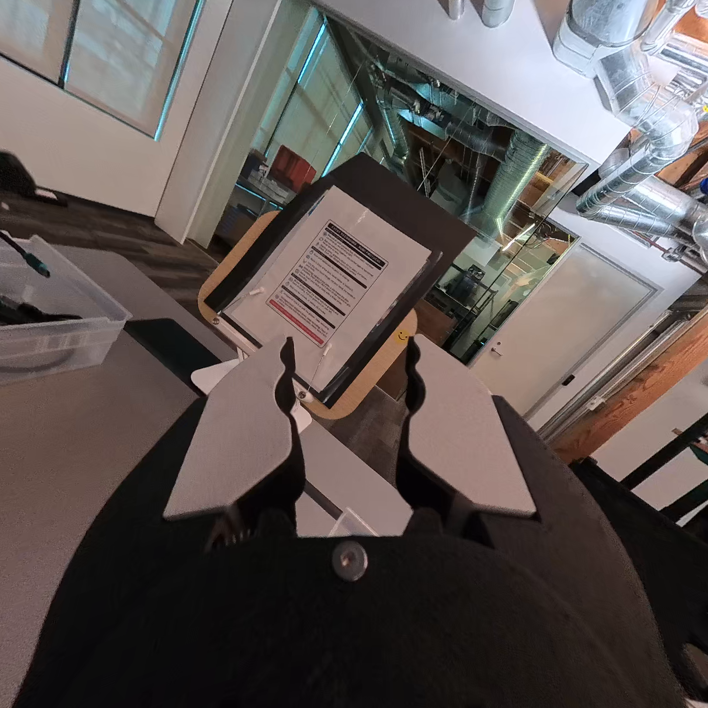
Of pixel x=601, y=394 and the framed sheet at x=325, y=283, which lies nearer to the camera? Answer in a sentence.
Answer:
Measured from the camera, the closer of pixel x=601, y=394 and the framed sheet at x=325, y=283 is the framed sheet at x=325, y=283.
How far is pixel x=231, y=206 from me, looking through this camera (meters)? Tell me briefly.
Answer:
Pixel x=231, y=206 lies at roughly 3.509 m from the camera.
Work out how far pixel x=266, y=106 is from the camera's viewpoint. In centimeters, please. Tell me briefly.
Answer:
Pixel x=266, y=106 sits 297.0 cm from the camera.
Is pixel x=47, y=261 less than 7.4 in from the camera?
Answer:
no
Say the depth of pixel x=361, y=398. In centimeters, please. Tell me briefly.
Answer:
Pixel x=361, y=398 sits 47.5 cm from the camera.
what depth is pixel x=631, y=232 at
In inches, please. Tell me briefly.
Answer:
The depth of pixel x=631, y=232 is 123.2 in.
